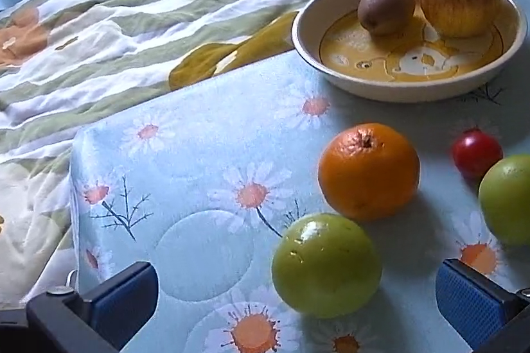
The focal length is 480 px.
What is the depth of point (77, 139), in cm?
41.2
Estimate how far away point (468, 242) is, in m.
0.269
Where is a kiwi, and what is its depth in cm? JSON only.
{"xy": [387, 4], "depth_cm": 40.4}
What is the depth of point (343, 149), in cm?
27.6
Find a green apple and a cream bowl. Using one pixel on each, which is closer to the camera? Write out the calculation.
Green apple: at (327, 268), depth ≈ 22.8 cm
Cream bowl: at (337, 2), depth ≈ 45.4 cm
Compare the depths: 22.8 < 45.4
Answer: green apple
